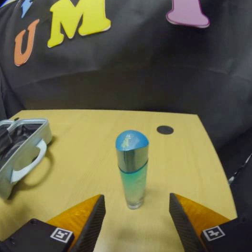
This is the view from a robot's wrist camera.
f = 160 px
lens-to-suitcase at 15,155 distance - 31.8 centimeters
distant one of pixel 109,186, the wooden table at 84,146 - the wooden table at 84,146
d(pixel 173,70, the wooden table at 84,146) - 47.5 centimeters
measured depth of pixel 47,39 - 58.7 centimeters
